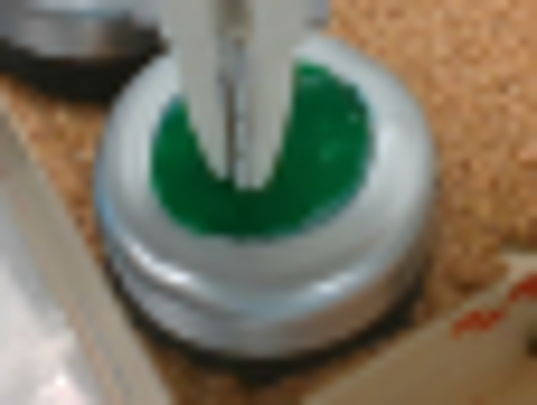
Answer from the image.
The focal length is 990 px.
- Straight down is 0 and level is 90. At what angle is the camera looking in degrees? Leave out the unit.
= 30
